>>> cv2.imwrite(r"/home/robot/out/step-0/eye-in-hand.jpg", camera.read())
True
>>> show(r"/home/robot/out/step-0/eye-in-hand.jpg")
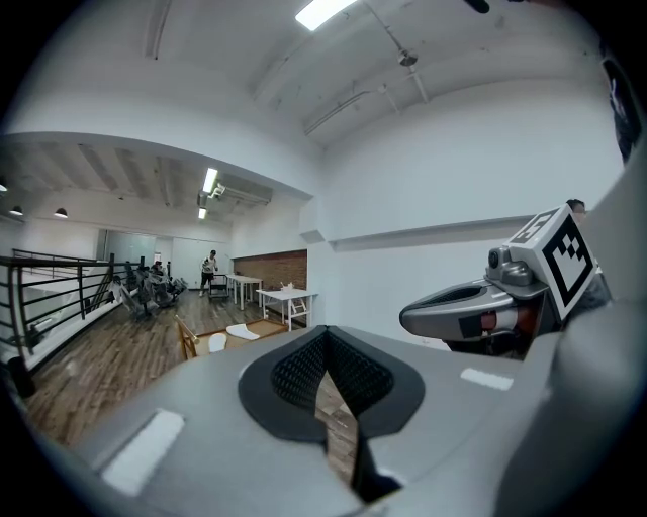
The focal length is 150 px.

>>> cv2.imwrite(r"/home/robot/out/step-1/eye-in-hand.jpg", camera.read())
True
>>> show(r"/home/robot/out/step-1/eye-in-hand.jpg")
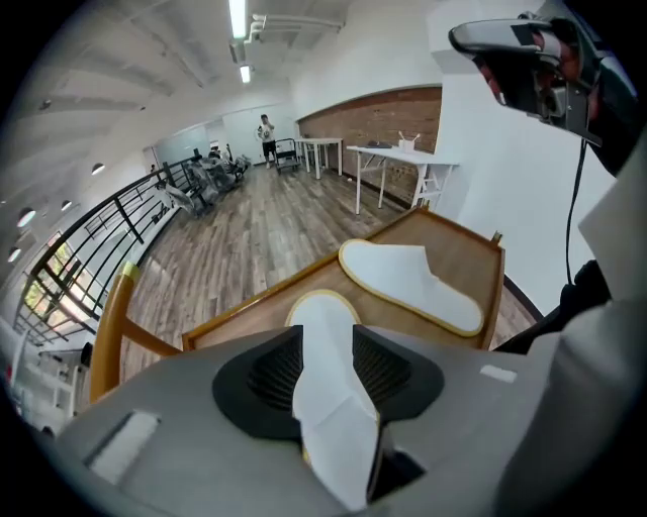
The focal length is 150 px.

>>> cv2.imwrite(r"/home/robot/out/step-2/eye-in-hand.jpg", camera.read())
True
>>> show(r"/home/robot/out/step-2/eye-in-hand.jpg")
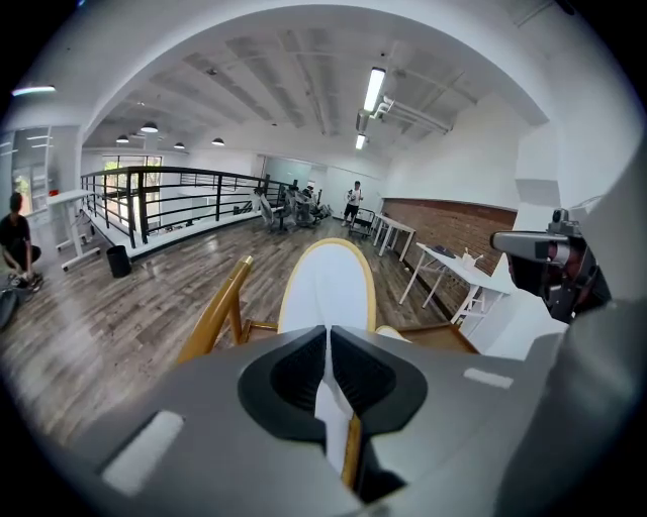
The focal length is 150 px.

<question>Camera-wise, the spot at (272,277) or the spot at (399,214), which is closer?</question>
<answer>That's the spot at (272,277).</answer>
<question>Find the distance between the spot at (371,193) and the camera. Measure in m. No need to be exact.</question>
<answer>It's about 5.4 m away.</answer>
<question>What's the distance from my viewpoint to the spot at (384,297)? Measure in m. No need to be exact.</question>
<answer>The spot at (384,297) sits about 1.8 m away.</answer>
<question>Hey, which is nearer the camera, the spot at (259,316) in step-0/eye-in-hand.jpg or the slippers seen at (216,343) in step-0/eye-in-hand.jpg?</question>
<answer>The slippers seen at (216,343) in step-0/eye-in-hand.jpg is nearer.</answer>
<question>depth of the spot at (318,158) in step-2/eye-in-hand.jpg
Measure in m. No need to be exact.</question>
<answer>The spot at (318,158) in step-2/eye-in-hand.jpg sits about 5.1 m away.</answer>
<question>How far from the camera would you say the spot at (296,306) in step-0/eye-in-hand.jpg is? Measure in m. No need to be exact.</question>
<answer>The spot at (296,306) in step-0/eye-in-hand.jpg sits about 2.0 m away.</answer>
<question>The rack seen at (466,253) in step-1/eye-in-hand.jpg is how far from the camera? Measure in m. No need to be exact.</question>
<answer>About 0.3 m.</answer>
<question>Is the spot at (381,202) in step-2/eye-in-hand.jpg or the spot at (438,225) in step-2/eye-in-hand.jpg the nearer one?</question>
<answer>The spot at (438,225) in step-2/eye-in-hand.jpg.</answer>
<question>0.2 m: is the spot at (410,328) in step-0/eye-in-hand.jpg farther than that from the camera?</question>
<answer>No</answer>
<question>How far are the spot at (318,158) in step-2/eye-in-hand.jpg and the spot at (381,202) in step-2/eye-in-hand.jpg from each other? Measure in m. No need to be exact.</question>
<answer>Close to 2.9 m.</answer>
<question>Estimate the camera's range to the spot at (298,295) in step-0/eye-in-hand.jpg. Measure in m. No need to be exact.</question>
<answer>That's 1.9 m.</answer>
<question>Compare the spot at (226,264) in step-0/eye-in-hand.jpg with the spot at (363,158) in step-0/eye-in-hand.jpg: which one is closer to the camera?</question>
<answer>Looks like the spot at (363,158) in step-0/eye-in-hand.jpg.</answer>
